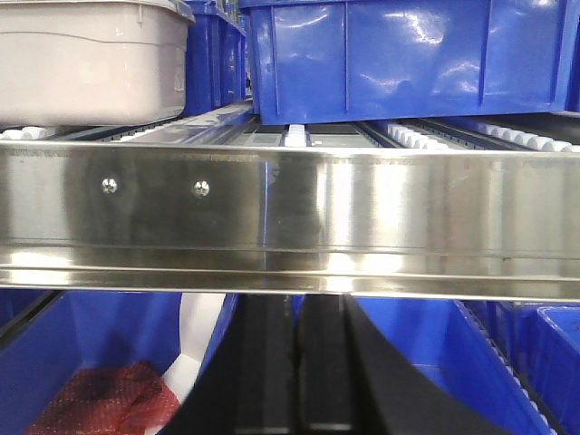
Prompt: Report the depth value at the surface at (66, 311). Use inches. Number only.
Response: 33.7

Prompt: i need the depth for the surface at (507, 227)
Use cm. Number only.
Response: 26.1

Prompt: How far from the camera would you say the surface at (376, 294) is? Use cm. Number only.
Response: 27.2

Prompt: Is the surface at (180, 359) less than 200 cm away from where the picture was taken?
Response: Yes.

